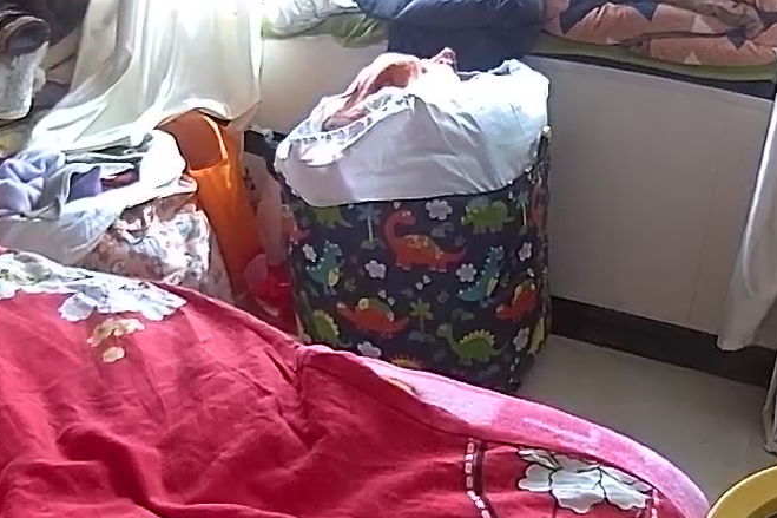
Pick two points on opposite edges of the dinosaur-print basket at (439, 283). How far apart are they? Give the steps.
True span ≈ 49.7 cm
Edges: (290, 263), (547, 263)
Span in the image = 547 − 290 = 257 px
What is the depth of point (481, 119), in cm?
120.4
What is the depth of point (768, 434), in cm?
137.3
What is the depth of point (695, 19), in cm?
135.2
